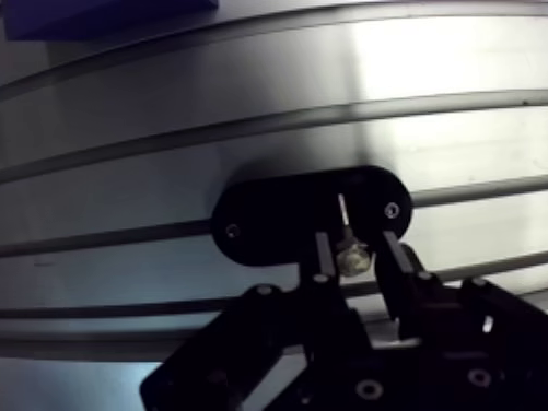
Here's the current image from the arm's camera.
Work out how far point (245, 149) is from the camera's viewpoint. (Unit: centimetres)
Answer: 21.2
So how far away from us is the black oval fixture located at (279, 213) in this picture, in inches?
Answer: 8.3
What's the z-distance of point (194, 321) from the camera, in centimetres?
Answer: 25.1
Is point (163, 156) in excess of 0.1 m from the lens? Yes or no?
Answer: Yes.
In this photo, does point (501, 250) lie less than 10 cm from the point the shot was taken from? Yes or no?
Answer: No.
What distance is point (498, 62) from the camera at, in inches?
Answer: 7.4
